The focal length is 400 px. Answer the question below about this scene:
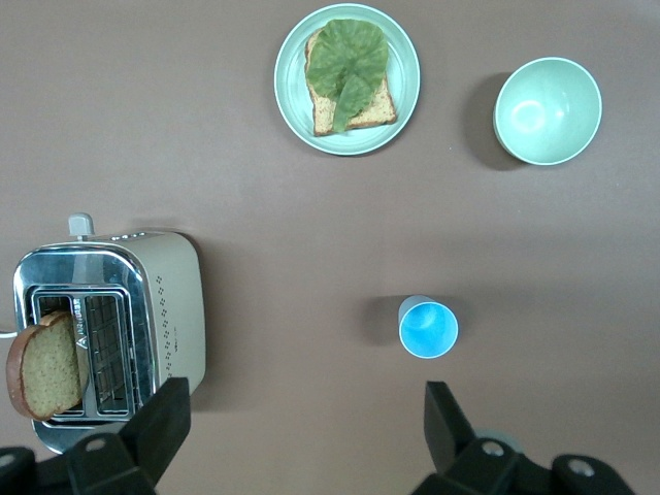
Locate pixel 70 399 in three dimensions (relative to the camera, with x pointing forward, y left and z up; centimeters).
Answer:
(45.0, 29.9, -16.8)

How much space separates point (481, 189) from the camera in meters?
0.582

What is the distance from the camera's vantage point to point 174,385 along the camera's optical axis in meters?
0.141

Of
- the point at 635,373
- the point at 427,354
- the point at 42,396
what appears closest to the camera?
the point at 42,396

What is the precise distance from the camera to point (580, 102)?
530 mm

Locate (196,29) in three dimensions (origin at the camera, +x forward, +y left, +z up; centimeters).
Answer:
(56.5, 19.5, 31.7)

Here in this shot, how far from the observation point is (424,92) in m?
0.567

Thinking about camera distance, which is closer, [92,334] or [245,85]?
[92,334]

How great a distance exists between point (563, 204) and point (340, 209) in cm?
32.6

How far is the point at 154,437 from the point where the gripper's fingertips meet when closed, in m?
0.062

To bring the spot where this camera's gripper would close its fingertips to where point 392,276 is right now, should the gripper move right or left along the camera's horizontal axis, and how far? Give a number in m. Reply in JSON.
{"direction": "right", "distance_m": 0.099}

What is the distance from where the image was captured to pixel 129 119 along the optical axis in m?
0.583

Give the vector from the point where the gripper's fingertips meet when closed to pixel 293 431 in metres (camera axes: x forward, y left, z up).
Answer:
(0.475, 0.054, -0.226)

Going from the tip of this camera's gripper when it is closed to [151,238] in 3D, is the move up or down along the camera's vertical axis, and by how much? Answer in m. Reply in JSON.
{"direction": "up", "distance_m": 0.079}

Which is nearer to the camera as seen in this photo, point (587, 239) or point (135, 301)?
point (135, 301)

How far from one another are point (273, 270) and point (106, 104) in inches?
13.60

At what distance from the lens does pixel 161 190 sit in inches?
23.45

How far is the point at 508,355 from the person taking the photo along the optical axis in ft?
2.008

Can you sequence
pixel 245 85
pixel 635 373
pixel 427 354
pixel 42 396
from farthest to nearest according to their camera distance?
pixel 635 373
pixel 245 85
pixel 427 354
pixel 42 396

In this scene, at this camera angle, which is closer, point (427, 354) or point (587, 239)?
point (427, 354)

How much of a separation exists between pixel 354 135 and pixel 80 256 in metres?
0.374

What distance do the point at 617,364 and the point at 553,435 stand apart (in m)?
0.148

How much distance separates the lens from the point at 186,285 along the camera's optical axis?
1.775 feet

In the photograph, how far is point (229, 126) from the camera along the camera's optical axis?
0.581 m

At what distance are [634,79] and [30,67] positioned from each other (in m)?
0.865

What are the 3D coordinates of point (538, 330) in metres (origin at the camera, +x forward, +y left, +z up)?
(0.606, -0.313, -0.120)

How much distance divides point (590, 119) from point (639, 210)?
0.550ft
